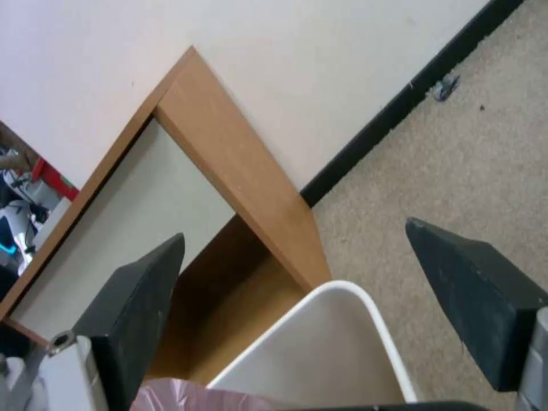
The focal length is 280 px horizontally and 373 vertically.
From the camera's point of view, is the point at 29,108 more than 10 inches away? yep
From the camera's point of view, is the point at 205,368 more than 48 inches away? nope
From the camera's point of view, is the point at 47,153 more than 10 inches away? yep
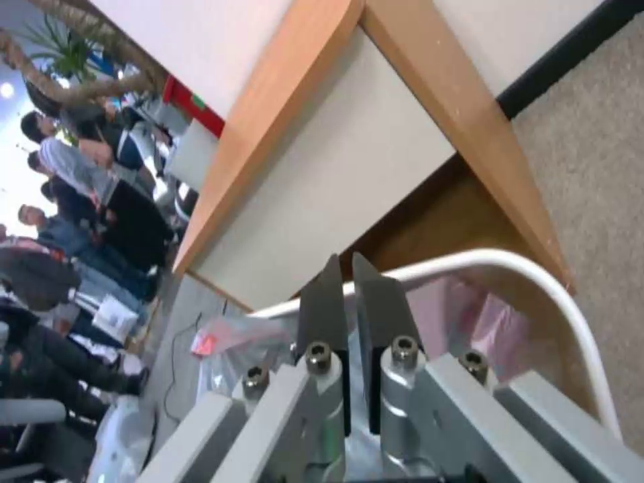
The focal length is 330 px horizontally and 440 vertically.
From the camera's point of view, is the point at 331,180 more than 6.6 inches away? yep
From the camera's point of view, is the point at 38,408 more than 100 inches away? nope
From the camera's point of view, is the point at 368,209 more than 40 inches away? nope
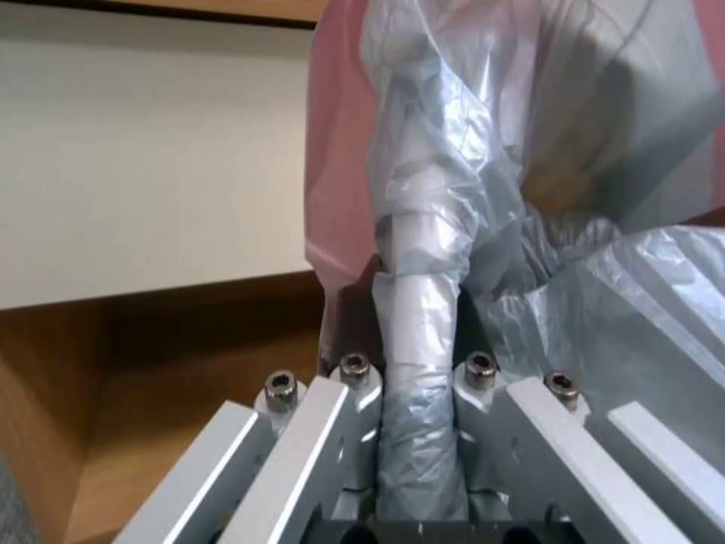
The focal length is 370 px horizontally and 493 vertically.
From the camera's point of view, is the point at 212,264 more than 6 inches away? yep
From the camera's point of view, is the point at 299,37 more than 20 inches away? nope
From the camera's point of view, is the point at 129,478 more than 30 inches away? nope
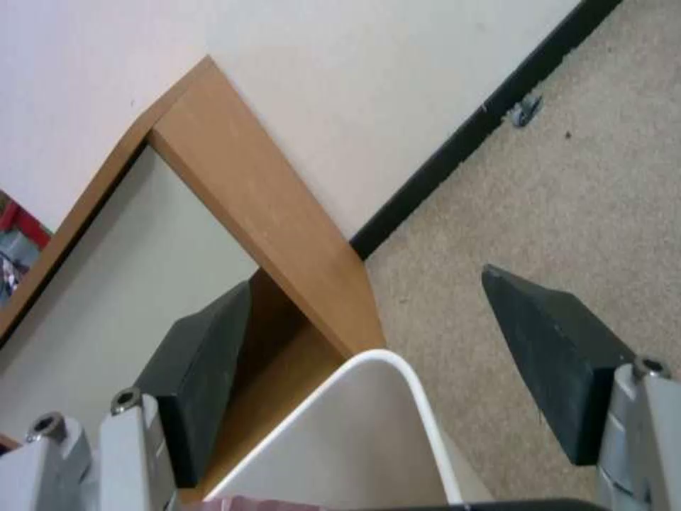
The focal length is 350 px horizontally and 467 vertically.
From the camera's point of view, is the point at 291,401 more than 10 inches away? yep
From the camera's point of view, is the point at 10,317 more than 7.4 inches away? yep
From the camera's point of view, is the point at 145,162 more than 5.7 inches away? yep
